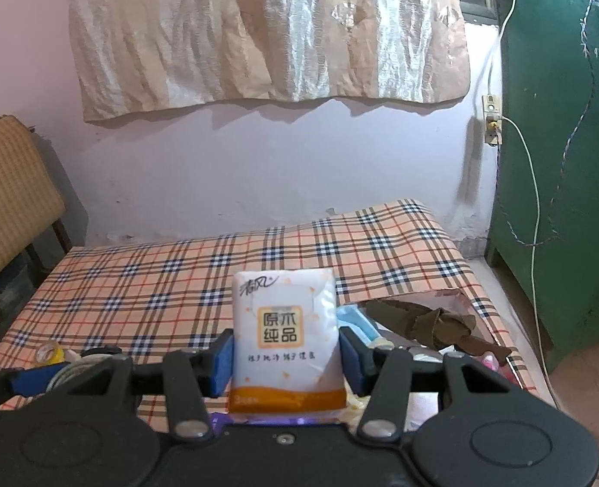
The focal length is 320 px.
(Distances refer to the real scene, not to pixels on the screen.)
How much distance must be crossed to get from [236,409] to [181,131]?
1.052 m

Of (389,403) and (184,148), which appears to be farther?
(184,148)

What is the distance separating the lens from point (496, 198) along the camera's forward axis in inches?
41.51

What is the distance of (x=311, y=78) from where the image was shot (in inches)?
34.49

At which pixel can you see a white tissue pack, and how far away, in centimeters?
[286, 340], 12.8 centimeters

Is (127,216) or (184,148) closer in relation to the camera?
(184,148)

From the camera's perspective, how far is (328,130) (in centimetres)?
99.0

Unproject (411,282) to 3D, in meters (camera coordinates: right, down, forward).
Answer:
(0.177, 0.060, 0.483)

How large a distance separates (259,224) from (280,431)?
3.737ft

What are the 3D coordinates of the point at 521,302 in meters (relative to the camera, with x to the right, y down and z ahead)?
(0.785, 0.196, 0.919)

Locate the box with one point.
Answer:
(451, 301)

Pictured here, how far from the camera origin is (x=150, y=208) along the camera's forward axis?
1.147 metres

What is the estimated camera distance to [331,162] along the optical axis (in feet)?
3.435

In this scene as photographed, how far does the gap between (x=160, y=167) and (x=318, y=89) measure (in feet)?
2.002

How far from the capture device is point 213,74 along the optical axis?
0.881m

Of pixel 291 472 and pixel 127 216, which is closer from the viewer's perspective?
pixel 291 472

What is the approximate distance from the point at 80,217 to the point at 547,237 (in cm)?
173.1

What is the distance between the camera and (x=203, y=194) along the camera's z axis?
1.118 meters

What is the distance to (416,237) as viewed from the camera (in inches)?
22.90
